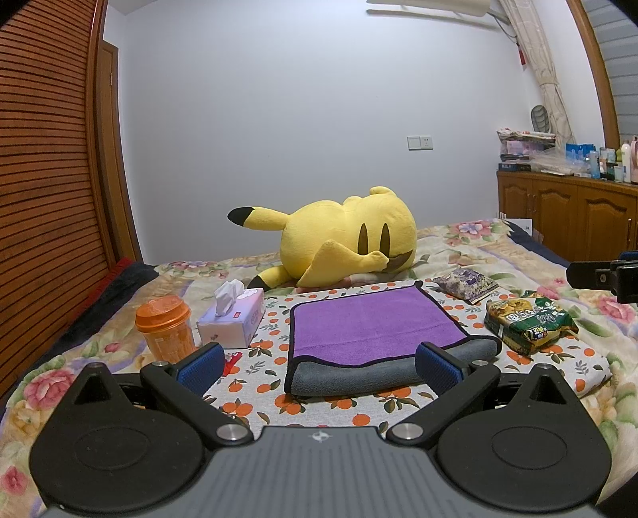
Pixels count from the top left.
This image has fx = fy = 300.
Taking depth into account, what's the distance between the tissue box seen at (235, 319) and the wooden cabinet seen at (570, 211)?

64.5 in.

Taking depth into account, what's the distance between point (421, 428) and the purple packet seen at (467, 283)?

23.6 in.

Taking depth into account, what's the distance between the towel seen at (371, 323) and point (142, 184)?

75.1 in.

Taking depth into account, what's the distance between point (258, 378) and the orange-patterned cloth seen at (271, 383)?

1.0 in.

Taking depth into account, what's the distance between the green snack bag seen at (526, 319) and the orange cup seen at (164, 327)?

21.1 in.

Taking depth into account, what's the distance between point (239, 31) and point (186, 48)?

15.2 in.

